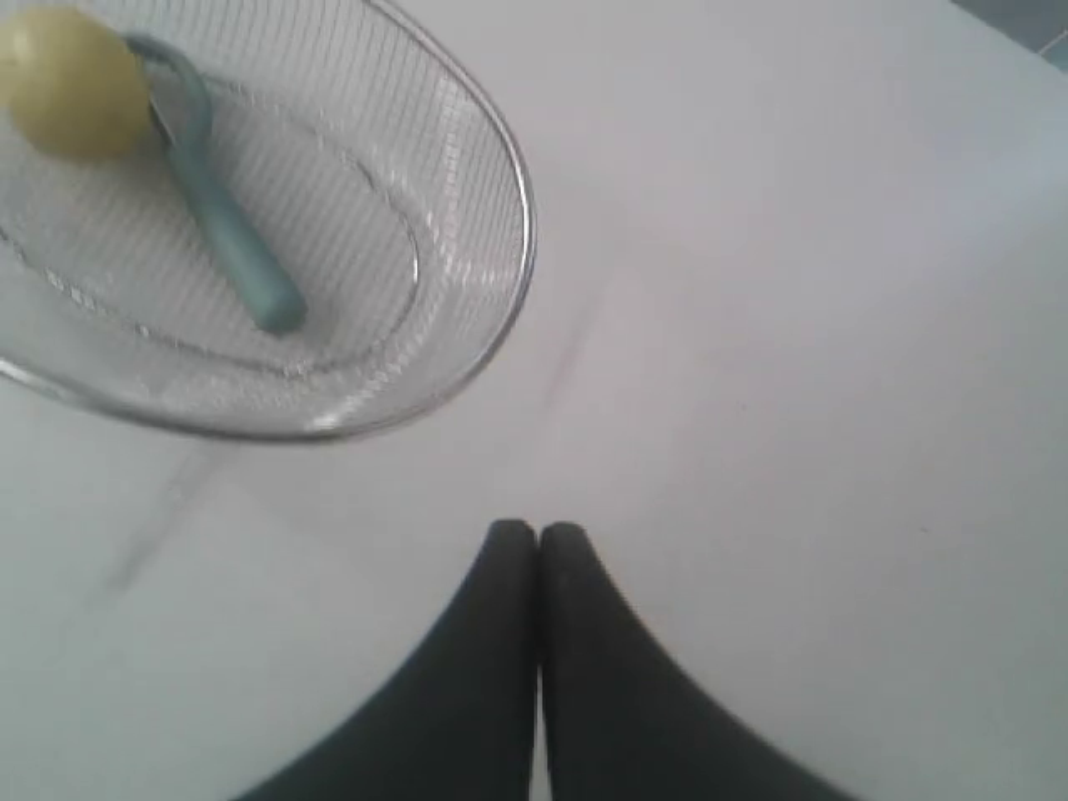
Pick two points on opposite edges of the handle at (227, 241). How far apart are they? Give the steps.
Real span ≈ 2.1 cm
Opposite edges: (214, 251), (252, 225)
Apparent span = √((252 − 214)² + (251 − 225)²) = 46 px
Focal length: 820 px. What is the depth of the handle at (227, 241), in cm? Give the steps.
Depth = focal length × real span ÷ apparent span = 820 × 2.1 ÷ 46 = 37.4 cm
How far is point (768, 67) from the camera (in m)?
0.500
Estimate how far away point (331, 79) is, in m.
0.410
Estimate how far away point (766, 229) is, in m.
0.470
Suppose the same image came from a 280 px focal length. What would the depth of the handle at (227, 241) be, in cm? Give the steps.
Depth = focal length × real span ÷ apparent span = 280 × 2.1 ÷ 46 = 12.8 cm
